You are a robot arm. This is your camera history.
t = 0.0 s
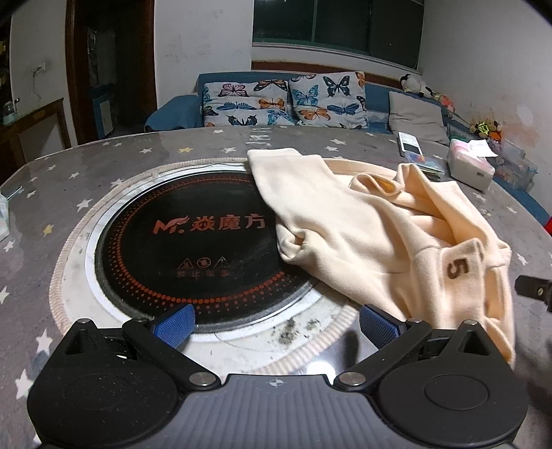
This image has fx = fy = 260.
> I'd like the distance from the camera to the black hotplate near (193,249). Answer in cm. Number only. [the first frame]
21.8
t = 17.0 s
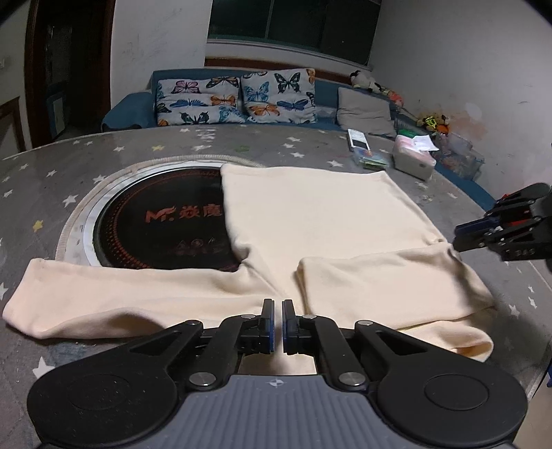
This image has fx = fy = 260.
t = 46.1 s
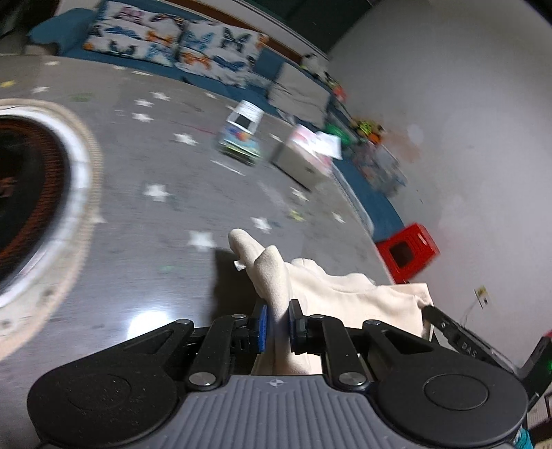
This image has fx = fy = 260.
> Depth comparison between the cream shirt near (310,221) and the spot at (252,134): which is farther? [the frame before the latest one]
spot at (252,134)
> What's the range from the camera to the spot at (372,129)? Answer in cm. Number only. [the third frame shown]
210.9
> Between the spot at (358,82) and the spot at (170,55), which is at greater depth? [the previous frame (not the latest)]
spot at (358,82)
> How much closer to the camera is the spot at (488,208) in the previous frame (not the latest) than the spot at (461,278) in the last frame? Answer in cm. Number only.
23.2
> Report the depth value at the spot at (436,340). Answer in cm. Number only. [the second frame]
18.1
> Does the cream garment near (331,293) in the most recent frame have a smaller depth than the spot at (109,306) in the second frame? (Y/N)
N
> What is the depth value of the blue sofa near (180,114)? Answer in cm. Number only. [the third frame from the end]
117.4
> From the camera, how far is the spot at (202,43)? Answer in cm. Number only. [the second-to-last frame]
150.5
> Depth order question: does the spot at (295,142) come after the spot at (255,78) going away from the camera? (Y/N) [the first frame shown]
N
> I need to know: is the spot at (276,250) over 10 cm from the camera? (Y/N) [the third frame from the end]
Y
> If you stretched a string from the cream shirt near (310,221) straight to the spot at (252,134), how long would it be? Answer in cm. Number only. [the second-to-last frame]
30.8
